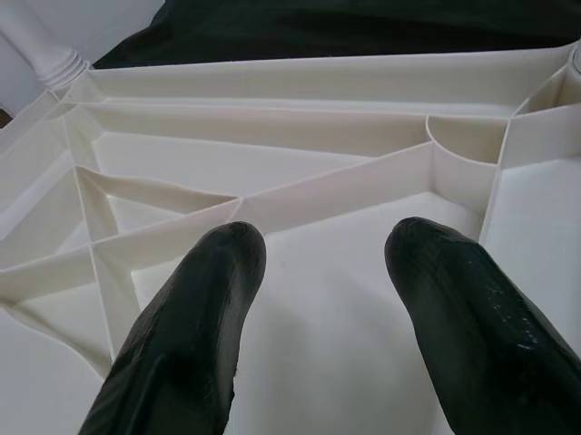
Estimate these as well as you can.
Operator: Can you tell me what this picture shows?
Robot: Two dark gripper fingers are held open in front of an off-white, plastic-looking piece with raised ribs and white post-like parts at its corners, with something dark behind it.
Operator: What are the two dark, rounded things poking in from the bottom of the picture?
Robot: They look like the fingers of the gripper the camera is mounted on.
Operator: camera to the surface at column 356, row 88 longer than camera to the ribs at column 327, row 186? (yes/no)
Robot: Yes
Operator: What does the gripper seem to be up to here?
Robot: Possibly reaching toward a white plastic piece
